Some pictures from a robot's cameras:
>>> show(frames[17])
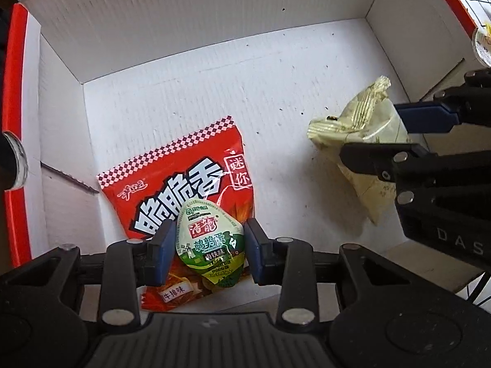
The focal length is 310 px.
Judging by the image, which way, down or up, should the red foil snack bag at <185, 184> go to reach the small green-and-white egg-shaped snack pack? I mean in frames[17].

down

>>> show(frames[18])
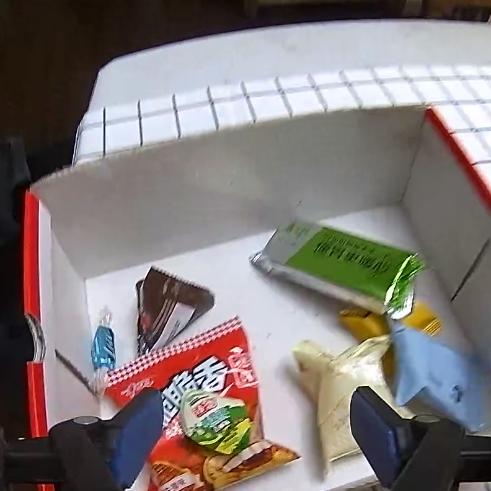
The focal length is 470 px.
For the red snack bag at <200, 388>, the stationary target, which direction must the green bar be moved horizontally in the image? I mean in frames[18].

left

